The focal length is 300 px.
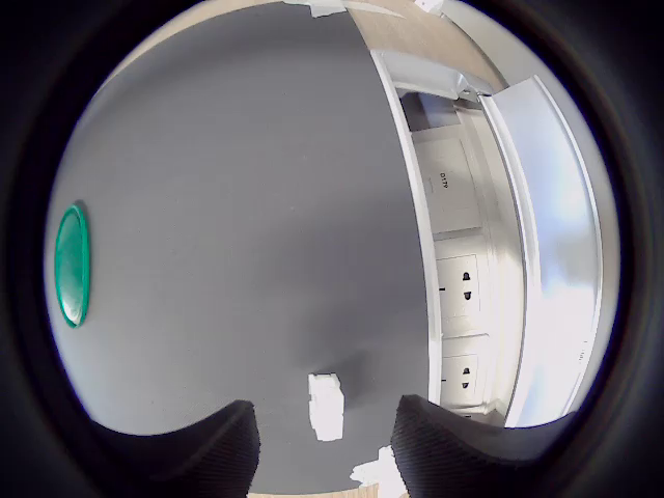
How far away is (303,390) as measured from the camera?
0.116m

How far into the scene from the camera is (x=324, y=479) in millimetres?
113

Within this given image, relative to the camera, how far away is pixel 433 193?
0.801ft

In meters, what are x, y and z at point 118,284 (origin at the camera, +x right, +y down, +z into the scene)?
(-0.110, 0.014, 0.102)

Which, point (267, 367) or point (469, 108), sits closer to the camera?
point (267, 367)

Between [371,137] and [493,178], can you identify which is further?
[493,178]

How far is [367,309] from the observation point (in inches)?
4.84

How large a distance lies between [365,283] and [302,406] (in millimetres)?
63

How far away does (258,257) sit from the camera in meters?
0.117

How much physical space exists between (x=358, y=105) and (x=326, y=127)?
0.90 inches

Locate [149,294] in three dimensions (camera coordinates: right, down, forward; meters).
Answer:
(-0.085, 0.017, 0.106)

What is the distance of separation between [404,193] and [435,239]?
12.9cm

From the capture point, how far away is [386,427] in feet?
0.397

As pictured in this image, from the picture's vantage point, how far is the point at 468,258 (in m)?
0.229

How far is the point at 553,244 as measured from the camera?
13.5cm

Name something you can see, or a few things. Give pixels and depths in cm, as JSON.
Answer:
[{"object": "terminal", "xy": [325, 405], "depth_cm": 10.2}]

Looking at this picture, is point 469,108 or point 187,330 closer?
point 187,330

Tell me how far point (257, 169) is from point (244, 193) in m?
0.012
